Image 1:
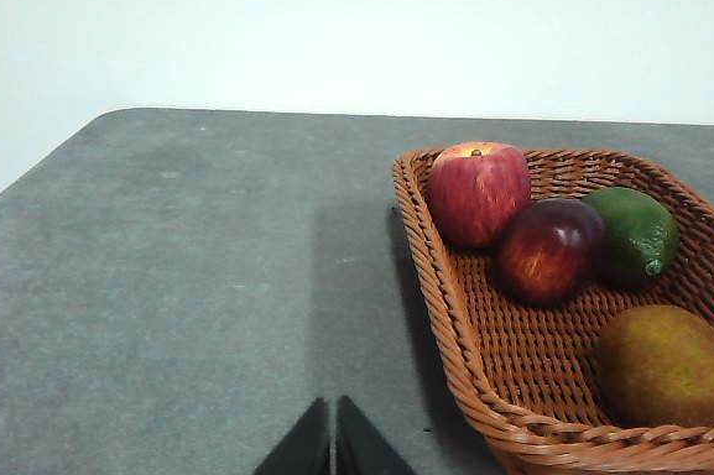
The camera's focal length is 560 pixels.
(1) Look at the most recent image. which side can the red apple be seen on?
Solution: right
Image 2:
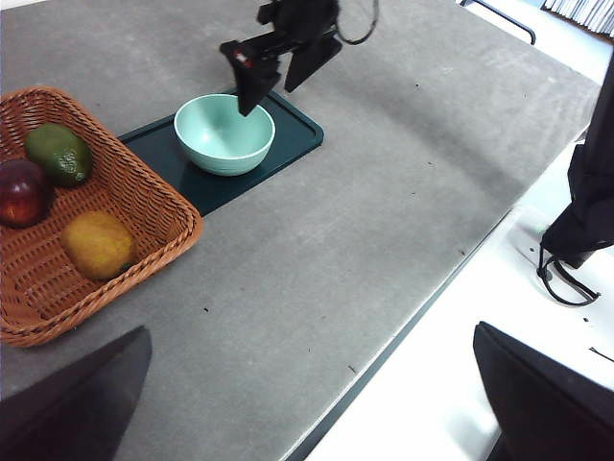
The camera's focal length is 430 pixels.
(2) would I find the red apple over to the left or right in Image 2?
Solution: left
